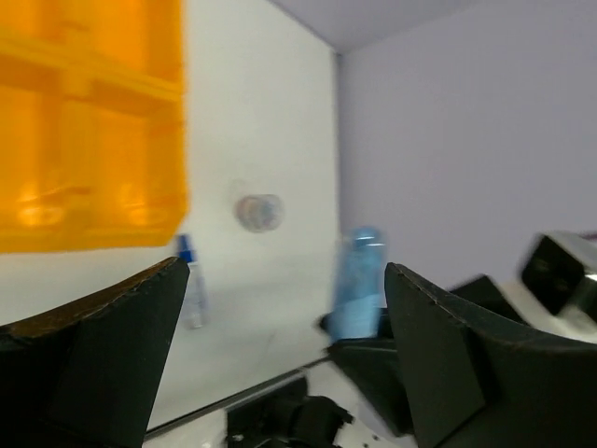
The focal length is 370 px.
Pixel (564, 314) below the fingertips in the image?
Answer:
Yes.
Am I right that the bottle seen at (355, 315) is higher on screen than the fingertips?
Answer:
No.
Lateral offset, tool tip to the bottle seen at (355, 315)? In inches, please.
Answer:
Right 1.4 inches.
